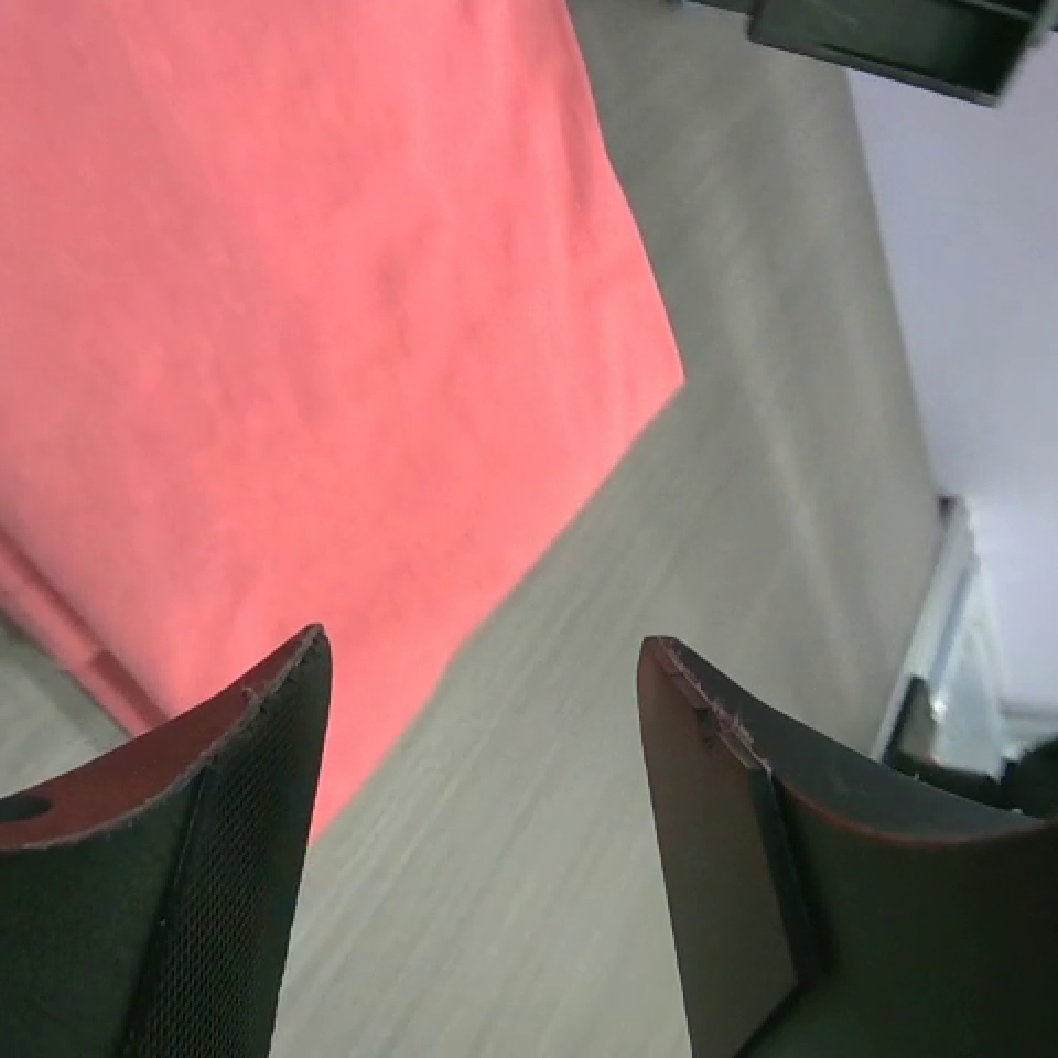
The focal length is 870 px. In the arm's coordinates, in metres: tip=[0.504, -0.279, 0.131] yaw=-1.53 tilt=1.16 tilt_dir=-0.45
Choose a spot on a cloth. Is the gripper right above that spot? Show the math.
Cloth: pixel (234, 320)
Where the gripper would land: (217, 625)
Gap right in the image ≈ -0.001 m
Gap up in the image ≈ 0.074 m
Image right, in the arm's axes = (cos(yaw), sin(yaw)) = (cos(-1.53), sin(-1.53)) = (0.041, -0.999)
Image up, in the arm's axes = (-sin(yaw), cos(yaw)) = (0.999, 0.041)
Move = gap right · image right + gap up · image up = -0.001 · (0.041, -0.999) + 0.074 · (0.999, 0.041) = (0.074, 0.004) m
Target = tip + move = (0.504, -0.279) + (0.074, 0.004) = (0.578, -0.275) m
Length of the move = √(0.074² + 0.004²) = 0.074 m
Lined up (within 0.02 m)? 0.074 ≥ 0.02, so no
